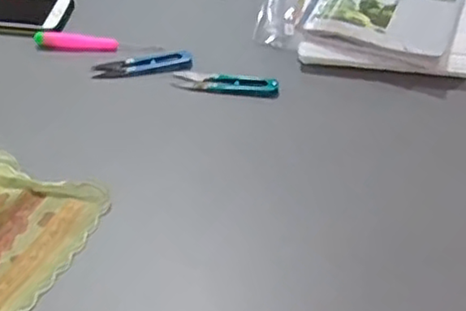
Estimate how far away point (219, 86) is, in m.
0.636
